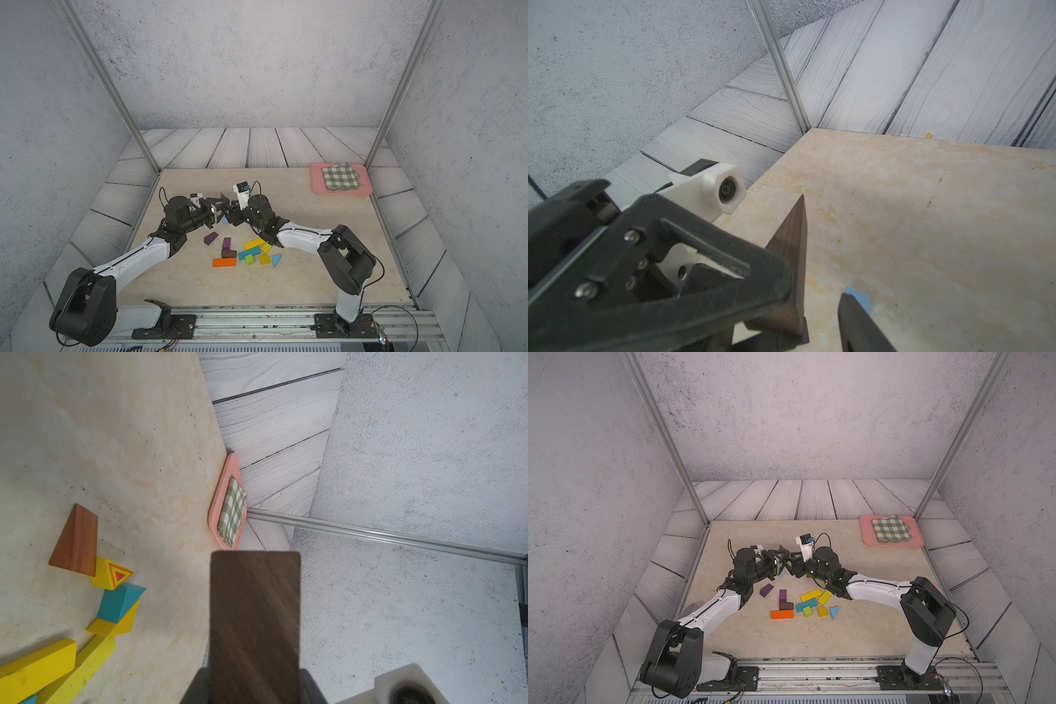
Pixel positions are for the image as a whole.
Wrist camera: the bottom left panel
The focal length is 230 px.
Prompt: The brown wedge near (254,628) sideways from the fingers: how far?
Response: right 0.003 m

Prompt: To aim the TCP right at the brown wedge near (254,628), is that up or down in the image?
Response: up

